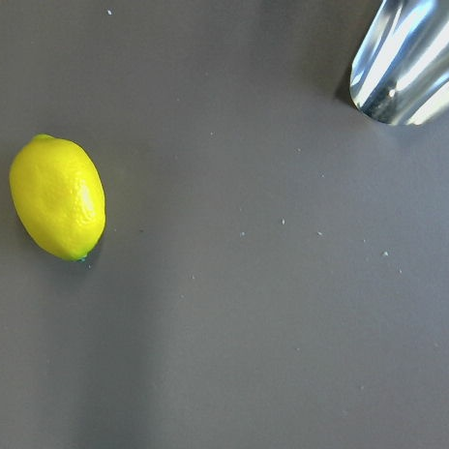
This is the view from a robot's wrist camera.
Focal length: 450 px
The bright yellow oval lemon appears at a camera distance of 12 in.
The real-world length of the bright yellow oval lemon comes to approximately 4 in.
